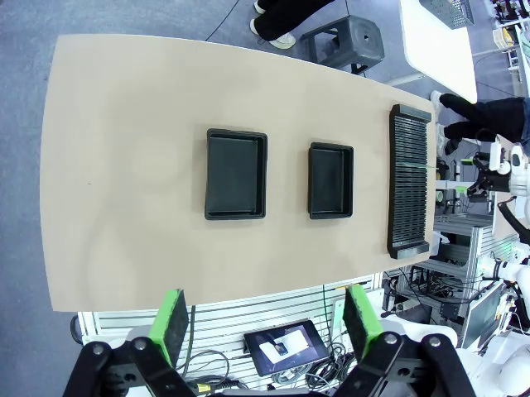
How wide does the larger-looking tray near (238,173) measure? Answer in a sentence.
The real width of the larger-looking tray near (238,173) is roughly 12.9 centimetres.

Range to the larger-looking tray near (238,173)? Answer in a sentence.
Seen from the camera, the larger-looking tray near (238,173) lies at a depth of 66.0 centimetres.

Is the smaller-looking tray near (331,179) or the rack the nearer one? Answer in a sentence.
Between the smaller-looking tray near (331,179) and the rack, the one that comes first in depth is the smaller-looking tray.

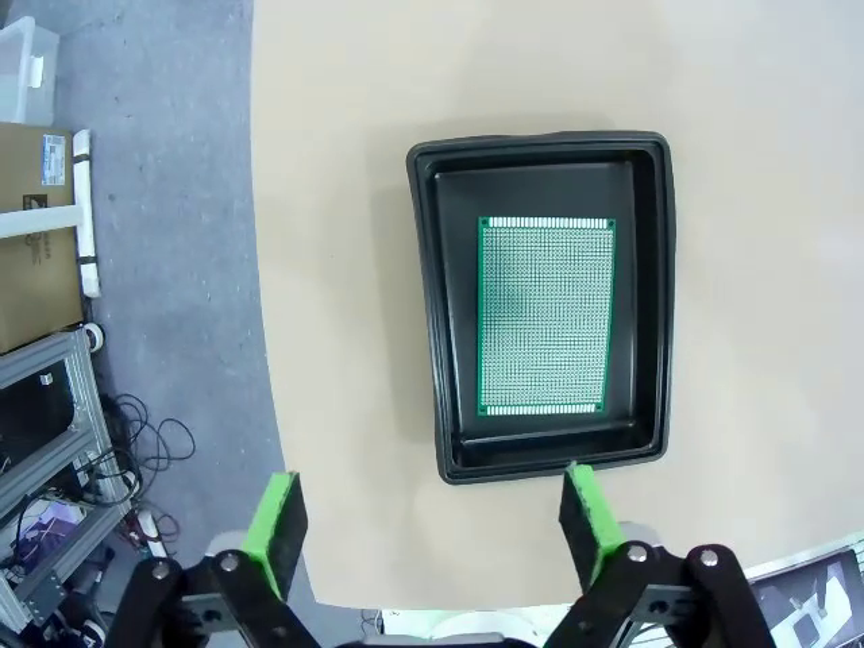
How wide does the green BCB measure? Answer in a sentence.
The real width of the green BCB is roughly 8.0 centimetres.

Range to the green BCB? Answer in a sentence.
Seen from the camera, the green BCB lies at a depth of 27.7 centimetres.

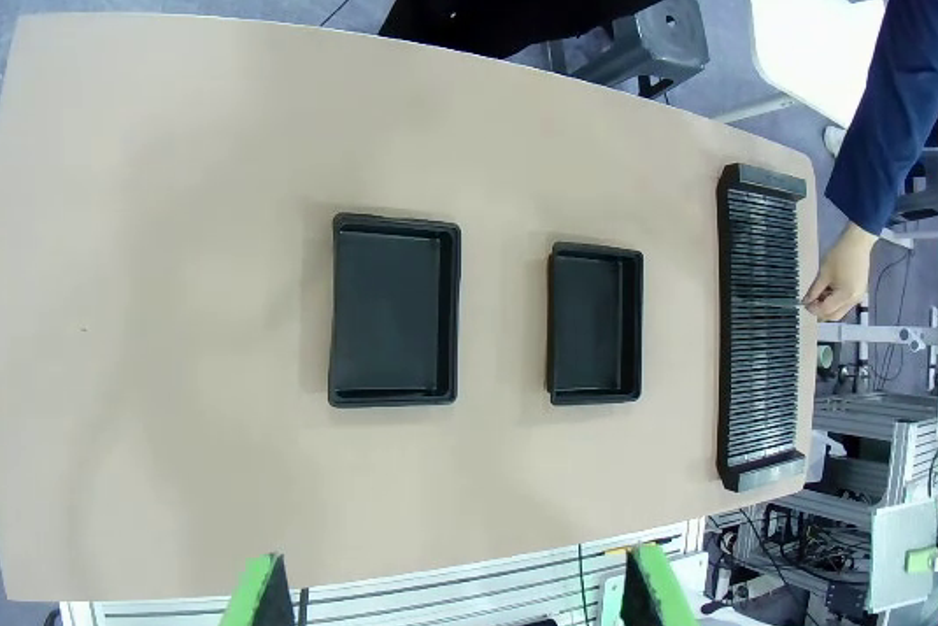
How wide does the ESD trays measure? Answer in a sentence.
The real width of the ESD trays is roughly 12.9 centimetres.

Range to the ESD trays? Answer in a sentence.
Seen from the camera, the ESD trays lies at a depth of 66.1 centimetres.

